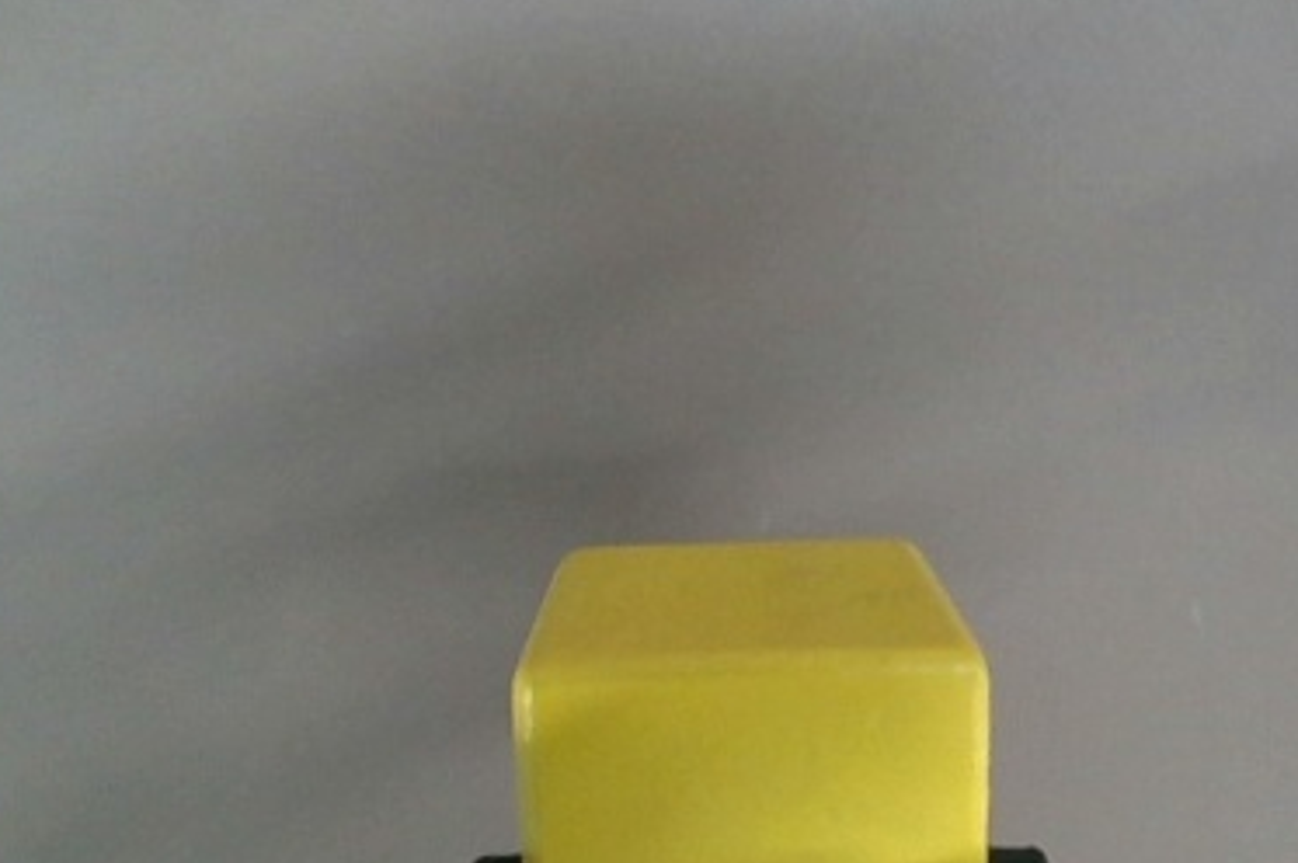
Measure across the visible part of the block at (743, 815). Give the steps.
Physical span: about 4.9 cm
Edges: (523, 824), (989, 807)
Apparent span = sqrt((989 - 523)^2 + (824 - 807)^2) = 466 px
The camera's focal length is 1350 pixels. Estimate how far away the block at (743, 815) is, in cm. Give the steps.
Depth = focal length * physical span / apparent span = 1350 * 4.9 / 466 = 14.2 cm
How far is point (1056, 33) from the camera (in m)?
0.297
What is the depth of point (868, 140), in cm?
30.1
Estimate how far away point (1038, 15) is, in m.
0.296
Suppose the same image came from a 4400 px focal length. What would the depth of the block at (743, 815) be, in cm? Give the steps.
Depth = focal length * physical span / apparent span = 4400 * 4.9 / 466 = 46.3 cm
